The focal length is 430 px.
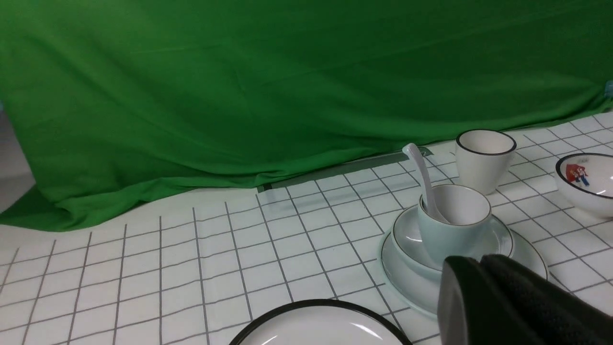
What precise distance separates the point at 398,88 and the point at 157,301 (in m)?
0.48

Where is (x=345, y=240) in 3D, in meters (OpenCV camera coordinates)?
(0.049, 0.082, 0.560)

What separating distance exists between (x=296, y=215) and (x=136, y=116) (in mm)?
273

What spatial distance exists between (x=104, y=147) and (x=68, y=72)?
0.12 metres

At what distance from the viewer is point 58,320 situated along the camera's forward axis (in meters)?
0.48

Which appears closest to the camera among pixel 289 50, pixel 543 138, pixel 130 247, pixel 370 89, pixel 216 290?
pixel 216 290

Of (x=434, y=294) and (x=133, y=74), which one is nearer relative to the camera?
(x=434, y=294)

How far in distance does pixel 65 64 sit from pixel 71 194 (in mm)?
190

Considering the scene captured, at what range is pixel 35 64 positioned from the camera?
0.57m

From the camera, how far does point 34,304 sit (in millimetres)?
505

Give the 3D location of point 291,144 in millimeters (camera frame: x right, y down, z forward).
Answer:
(-26, -54, 703)

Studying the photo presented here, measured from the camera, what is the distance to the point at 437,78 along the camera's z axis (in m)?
0.71

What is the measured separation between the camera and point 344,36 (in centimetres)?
64.6

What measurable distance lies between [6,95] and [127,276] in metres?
0.30

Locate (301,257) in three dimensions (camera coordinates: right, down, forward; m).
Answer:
(-0.007, 0.100, 0.540)

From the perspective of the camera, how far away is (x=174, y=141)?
65.5 centimetres

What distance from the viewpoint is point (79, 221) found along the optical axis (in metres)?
0.63

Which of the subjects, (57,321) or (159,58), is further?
(159,58)

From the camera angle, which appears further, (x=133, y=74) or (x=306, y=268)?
(x=133, y=74)

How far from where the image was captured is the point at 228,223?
60.9 centimetres

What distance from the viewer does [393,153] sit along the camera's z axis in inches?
29.09

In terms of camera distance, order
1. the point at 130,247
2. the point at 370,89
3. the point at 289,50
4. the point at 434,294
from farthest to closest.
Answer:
the point at 370,89, the point at 289,50, the point at 130,247, the point at 434,294

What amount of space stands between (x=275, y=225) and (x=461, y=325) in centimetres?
50.8
